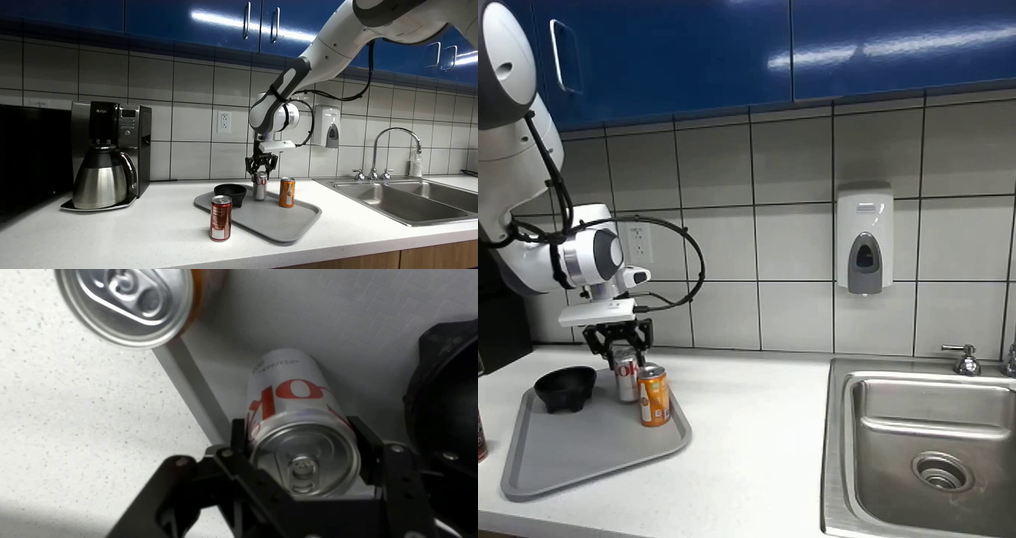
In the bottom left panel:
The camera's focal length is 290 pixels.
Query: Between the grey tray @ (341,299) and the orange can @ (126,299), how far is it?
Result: 15.3 cm
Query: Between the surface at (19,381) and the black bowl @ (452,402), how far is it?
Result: 36.1 cm
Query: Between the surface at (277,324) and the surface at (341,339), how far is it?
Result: 5.0 cm
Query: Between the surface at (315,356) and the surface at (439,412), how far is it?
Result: 9.9 cm
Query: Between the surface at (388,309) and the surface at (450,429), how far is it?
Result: 10.0 cm
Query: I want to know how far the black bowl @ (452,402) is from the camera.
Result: 21.4 cm
